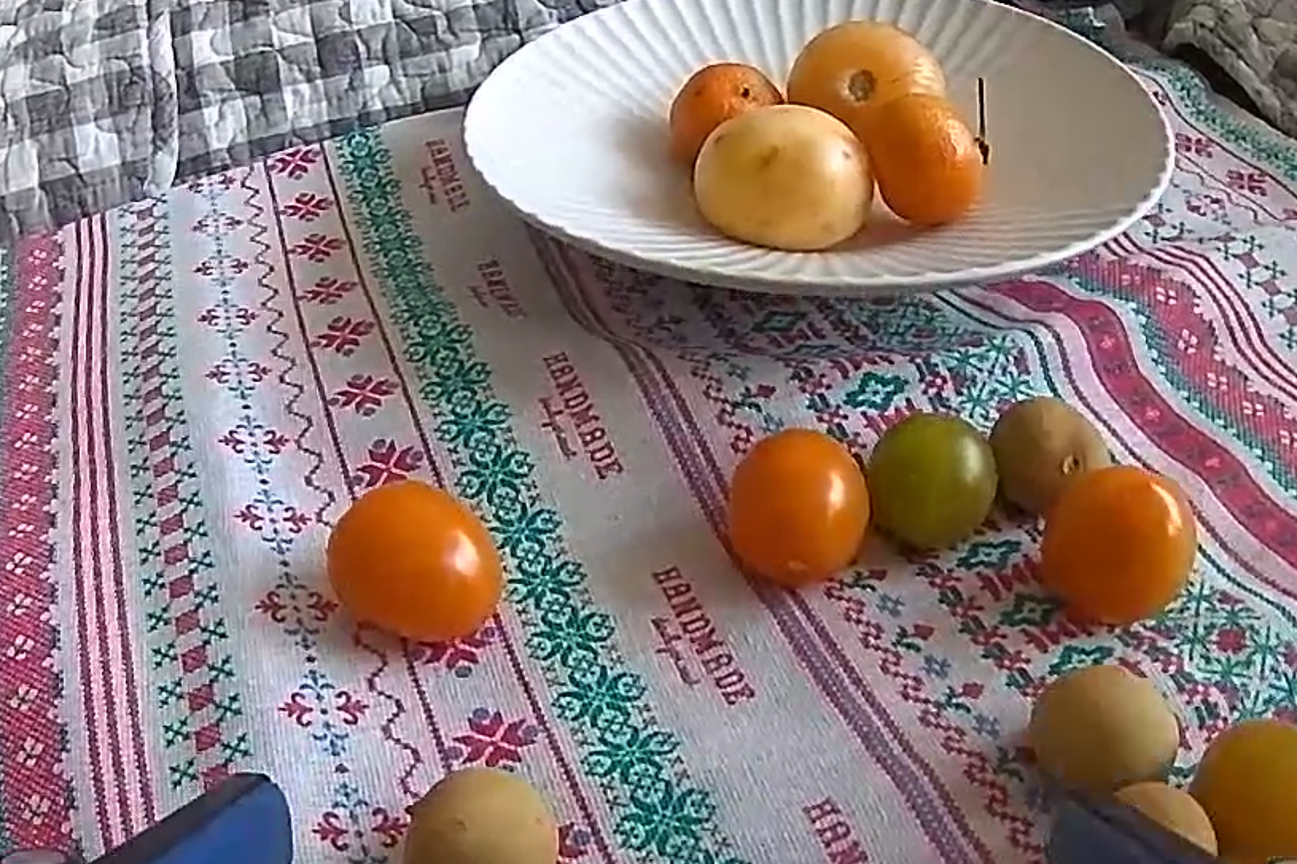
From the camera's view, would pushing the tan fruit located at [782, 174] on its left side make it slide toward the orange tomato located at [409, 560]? no
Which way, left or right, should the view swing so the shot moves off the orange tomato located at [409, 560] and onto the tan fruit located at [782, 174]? right
